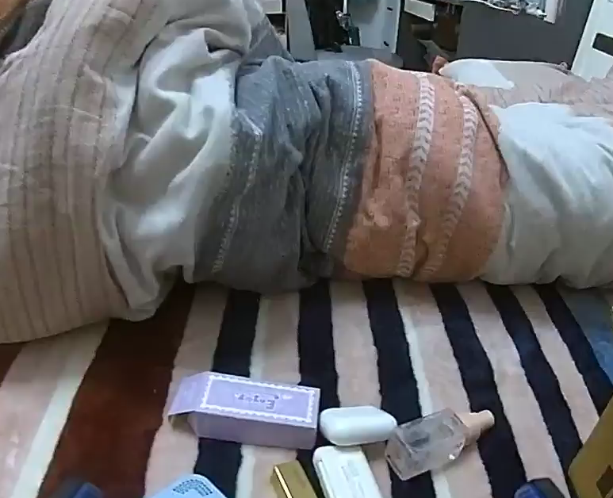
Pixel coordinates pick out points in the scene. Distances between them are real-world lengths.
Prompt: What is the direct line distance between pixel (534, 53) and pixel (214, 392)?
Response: 60 inches

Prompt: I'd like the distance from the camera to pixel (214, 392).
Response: 13 inches

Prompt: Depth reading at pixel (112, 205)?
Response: 13 inches

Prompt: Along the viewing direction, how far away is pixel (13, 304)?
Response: 13 inches

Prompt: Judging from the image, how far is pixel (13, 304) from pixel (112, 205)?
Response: 5 inches

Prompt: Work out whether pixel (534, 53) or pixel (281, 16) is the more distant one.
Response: pixel (281, 16)

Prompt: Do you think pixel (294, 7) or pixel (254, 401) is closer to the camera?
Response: pixel (254, 401)

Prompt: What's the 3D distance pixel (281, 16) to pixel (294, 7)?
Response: 26 inches

